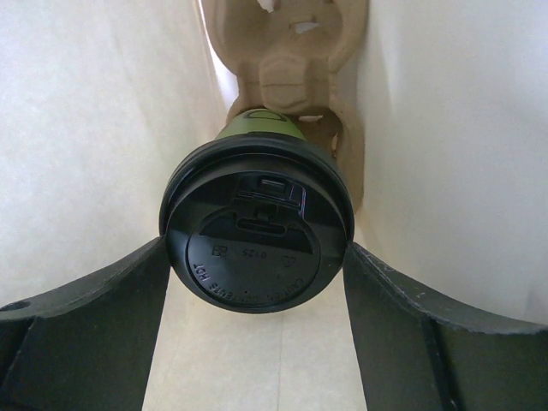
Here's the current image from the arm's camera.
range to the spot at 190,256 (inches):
6
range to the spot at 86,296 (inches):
3
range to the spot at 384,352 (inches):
4
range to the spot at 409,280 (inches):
4
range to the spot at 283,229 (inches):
5
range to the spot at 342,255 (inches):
6
